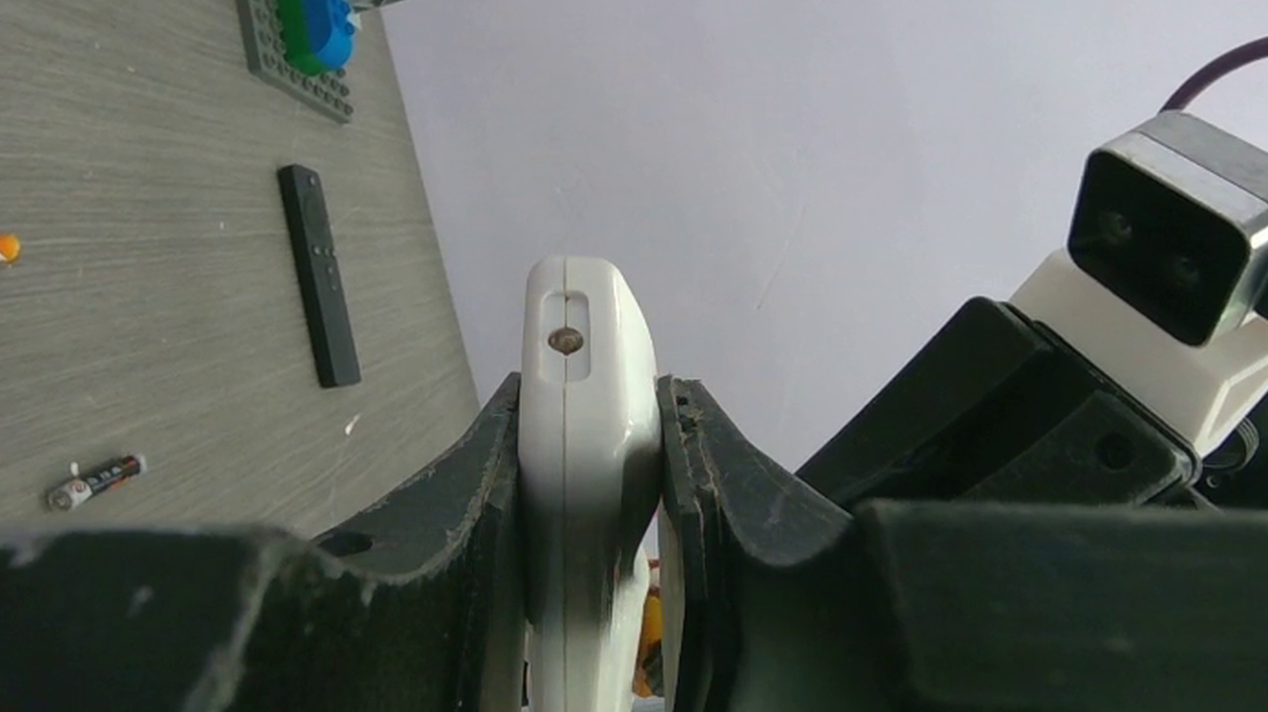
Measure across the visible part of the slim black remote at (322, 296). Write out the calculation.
True span: about 14.8 cm
Edges: (296, 166), (340, 383)
Span in the image = sqrt((340 - 296)^2 + (383 - 166)^2) = 221 px
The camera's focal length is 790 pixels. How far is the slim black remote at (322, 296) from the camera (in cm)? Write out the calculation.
Depth = focal length * true span / span in the image = 790 * 14.8 / 221 = 52.9 cm
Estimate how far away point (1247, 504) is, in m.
0.22
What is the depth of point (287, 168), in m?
0.52
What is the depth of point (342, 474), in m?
0.51
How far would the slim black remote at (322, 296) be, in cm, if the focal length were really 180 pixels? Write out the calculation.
Depth = focal length * true span / span in the image = 180 * 14.8 / 221 = 12.1 cm
